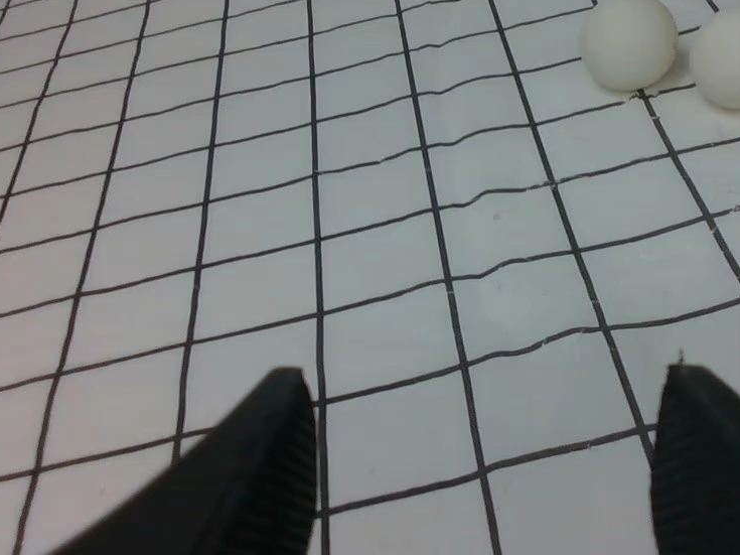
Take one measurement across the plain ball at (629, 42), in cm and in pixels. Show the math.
Actual size ≈ 4.0 cm
Opposite edges: (583, 60), (675, 25)
Size in the image = √((675 − 583)² + (60 − 25)²) = 98 px
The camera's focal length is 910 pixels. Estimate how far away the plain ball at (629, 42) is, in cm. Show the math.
Distance from the camera = focal length × actual size / size in the image = 910 × 4.0 / 98 = 37.1 cm
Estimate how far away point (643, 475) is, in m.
0.258
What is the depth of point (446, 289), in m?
0.325
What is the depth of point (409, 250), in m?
0.345
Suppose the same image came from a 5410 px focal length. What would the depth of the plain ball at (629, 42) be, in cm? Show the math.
Distance from the camera = focal length × actual size / size in the image = 5410 × 4.0 / 98 = 220.8 cm
